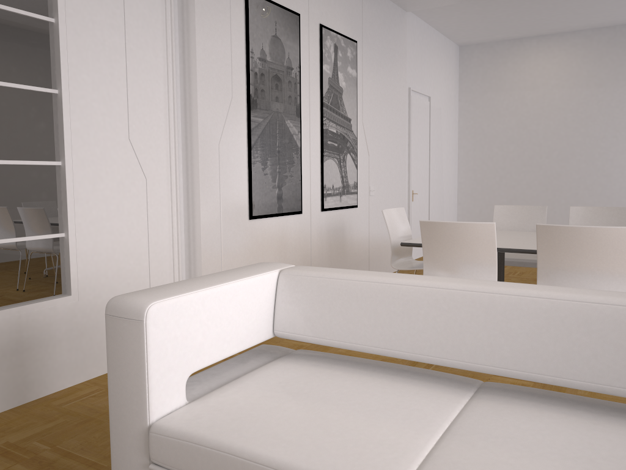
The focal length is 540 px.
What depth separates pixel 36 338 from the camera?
2.98 metres

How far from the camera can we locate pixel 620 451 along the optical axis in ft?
4.33

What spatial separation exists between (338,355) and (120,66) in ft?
7.79

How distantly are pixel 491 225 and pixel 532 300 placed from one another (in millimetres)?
1711

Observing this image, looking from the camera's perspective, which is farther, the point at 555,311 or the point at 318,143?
the point at 318,143

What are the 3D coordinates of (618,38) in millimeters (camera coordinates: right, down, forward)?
(4697, -2848, 8337)

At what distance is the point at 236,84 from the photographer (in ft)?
13.5

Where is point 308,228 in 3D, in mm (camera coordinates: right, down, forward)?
(-43, 46, 5086)

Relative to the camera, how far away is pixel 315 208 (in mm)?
5189

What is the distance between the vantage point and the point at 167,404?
63.2 inches

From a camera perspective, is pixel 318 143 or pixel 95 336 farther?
pixel 318 143

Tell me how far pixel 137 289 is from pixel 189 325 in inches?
80.8

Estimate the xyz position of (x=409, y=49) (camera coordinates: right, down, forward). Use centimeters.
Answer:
(134, -242, 756)

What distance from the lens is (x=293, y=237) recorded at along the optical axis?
4.87m

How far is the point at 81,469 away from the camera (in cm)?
226

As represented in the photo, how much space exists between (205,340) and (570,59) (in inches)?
346

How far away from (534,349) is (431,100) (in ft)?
24.1

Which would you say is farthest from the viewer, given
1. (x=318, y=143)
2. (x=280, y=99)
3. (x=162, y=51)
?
(x=318, y=143)

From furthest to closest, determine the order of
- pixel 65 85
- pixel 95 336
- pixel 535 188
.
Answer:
pixel 535 188 > pixel 95 336 > pixel 65 85

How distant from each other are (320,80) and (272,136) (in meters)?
1.00

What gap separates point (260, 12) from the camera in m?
4.31

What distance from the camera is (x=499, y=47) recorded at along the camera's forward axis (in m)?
9.24

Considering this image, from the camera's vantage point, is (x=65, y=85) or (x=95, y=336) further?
(x=95, y=336)
